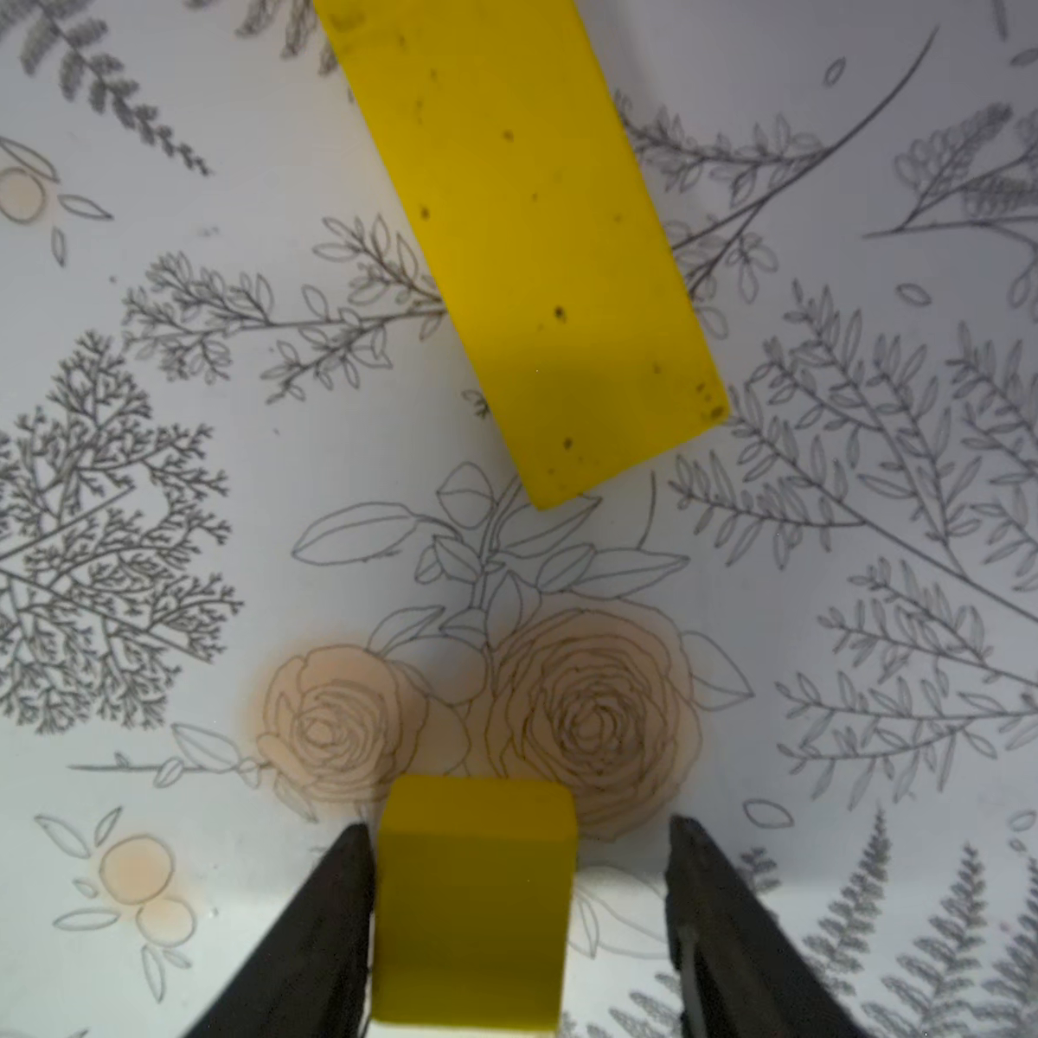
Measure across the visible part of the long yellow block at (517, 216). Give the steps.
Real size ~ 3.0 cm
Edges: (424, 258), (638, 164)
Size in pixels = sqrt((638 - 424)**2 + (258 - 164)**2) = 234 px
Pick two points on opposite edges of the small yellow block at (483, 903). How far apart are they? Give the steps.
Real size ~ 2.8 cm
Edges: (376, 898), (570, 908)
Size in pixels = sqrt((570 - 376)**2 + (908 - 898)**2) = 194 px
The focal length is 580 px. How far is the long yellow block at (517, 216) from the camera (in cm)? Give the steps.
Distance from the camera = focal length * real size / size in pixels = 580 * 3.0 / 234 = 7.4 cm
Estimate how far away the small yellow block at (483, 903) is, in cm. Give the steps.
Distance from the camera = focal length * real size / size in pixels = 580 * 2.8 / 194 = 8.4 cm
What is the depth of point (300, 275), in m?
0.091
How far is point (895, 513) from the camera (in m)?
0.098
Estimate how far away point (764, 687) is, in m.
0.101
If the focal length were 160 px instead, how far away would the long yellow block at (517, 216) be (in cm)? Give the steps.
Distance from the camera = focal length * real size / size in pixels = 160 * 3.0 / 234 = 2.1 cm
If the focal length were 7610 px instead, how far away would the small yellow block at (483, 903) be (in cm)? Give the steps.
Distance from the camera = focal length * real size / size in pixels = 7610 * 2.8 / 194 = 109.8 cm
